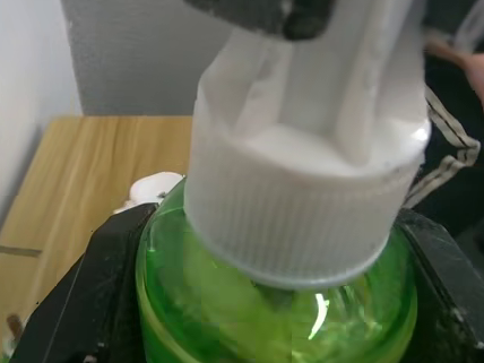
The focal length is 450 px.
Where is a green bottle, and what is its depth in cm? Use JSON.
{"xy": [276, 325], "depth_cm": 5.8}
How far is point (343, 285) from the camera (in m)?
0.060
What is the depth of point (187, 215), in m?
0.064
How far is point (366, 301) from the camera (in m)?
0.062
